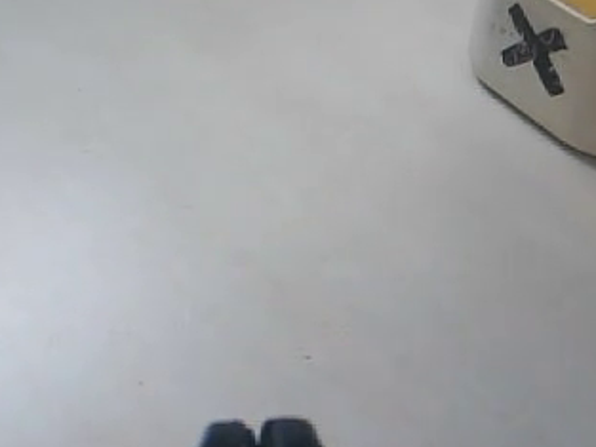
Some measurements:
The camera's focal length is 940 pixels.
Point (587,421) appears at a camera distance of 47.0cm.
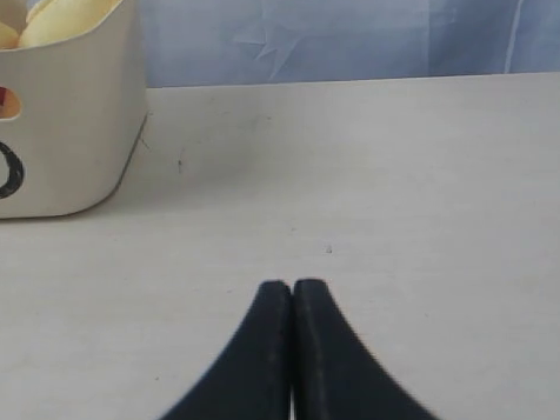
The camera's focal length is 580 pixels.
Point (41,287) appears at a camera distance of 40.4cm.
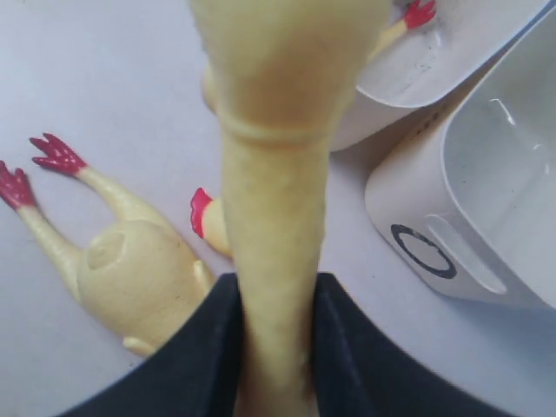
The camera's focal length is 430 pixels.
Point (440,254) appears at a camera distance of 35.6cm.
